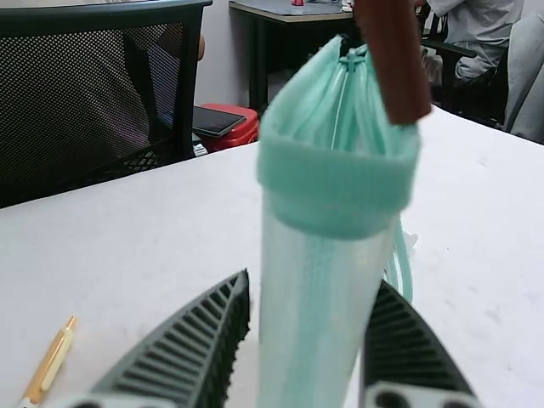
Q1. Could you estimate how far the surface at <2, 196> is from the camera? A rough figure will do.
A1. 57 centimetres.

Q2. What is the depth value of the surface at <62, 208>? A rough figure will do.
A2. 43 centimetres.

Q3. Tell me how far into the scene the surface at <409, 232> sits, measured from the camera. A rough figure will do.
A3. 39 centimetres.

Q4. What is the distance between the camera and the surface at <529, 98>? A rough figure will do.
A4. 164 centimetres.

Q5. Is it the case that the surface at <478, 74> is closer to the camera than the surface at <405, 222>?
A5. No.

